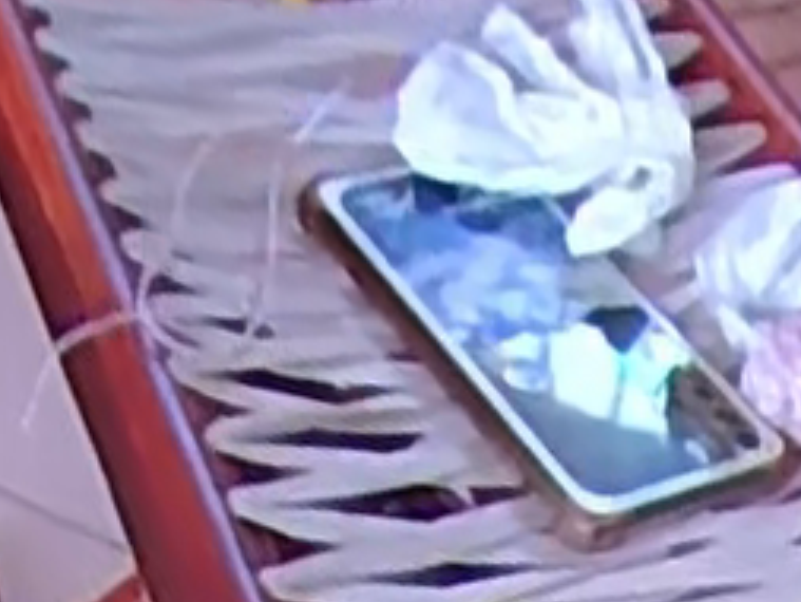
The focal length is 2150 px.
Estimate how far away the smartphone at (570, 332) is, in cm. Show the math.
Edges: (376, 170), (687, 505)
Actual size across the line of sight ≈ 13.2 cm
Size in pixels = √((687 − 376)² + (505 − 170)²) = 457 px
Depth = focal length × actual size ÷ size in pixels = 2150 × 13.2 ÷ 457 = 62.1 cm
